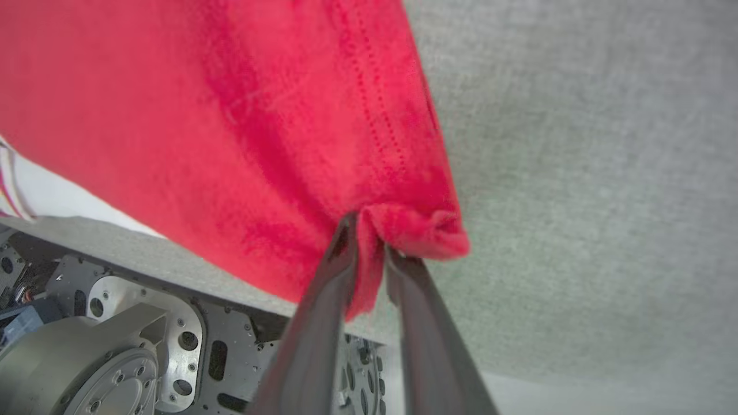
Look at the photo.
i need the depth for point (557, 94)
Somewhere near 9.0 cm.
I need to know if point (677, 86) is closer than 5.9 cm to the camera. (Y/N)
N
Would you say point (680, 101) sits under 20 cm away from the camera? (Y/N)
Y
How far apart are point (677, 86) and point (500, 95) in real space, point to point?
It comes to 5.4 cm.
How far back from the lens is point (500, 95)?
The camera is 9.1 cm from point (500, 95).
